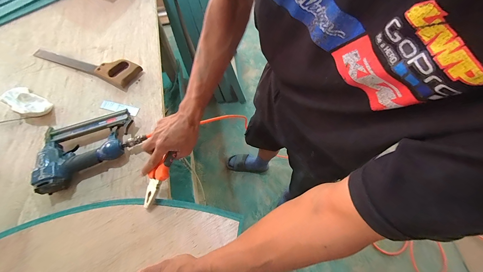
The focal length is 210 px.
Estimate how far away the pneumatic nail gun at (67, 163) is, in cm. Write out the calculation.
Edges: (30, 182), (133, 121)
Physical size ~ 30.9 cm
Size in the image = sqrt((133 - 30)**2 + (182 - 121)**2) = 120 px
Distance from the camera = focal length * physical size / size in the image = 210 * 30.9 / 120 = 54.1 cm
